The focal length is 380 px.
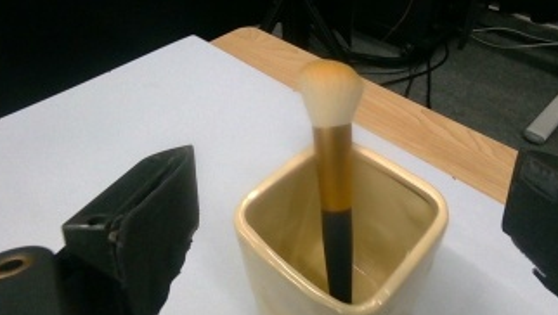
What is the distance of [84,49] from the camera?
3.387ft

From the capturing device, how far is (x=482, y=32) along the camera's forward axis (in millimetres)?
1721

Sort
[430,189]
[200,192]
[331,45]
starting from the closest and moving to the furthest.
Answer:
[430,189], [200,192], [331,45]

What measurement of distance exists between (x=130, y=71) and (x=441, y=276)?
41.5 cm

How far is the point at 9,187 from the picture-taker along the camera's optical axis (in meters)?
0.356

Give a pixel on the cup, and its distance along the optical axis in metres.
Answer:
(291,302), 0.167 metres

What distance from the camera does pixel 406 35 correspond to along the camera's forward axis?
1.503 metres

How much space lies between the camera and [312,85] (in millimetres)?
180

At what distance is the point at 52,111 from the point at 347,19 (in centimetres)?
130.3

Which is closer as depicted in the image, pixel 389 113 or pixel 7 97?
pixel 389 113

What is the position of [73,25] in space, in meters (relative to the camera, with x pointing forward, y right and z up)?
(0.986, -0.513, 0.334)

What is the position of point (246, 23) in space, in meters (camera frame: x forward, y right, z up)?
(1.468, -0.121, 0.522)

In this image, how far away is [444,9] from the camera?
147.4 cm

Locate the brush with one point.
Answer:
[333, 177]

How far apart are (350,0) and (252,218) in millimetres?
1486

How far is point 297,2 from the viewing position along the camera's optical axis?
1.445m

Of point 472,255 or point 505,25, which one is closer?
point 472,255

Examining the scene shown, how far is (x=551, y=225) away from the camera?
2.84 inches

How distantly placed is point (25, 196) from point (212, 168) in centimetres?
16.1
